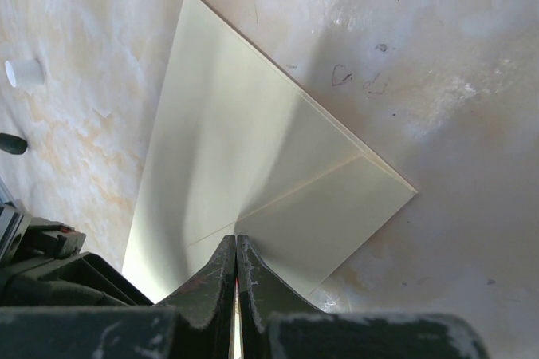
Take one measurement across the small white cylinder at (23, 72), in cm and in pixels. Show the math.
Actual size ≈ 2.0 cm
Edge pixels: (23, 60), (25, 87)
Apparent size = √((25 - 23)² + (87 - 60)²) = 27 px
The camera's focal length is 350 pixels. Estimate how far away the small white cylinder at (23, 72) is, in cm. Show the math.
Distance = focal length × actual size / apparent size = 350 × 2.0 / 27 = 25.9 cm
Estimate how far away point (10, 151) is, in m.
0.37
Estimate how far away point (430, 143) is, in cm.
8.8
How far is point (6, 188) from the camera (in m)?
0.55
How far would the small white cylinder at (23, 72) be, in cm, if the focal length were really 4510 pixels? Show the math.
Distance = focal length × actual size / apparent size = 4510 × 2.0 / 27 = 334.1 cm
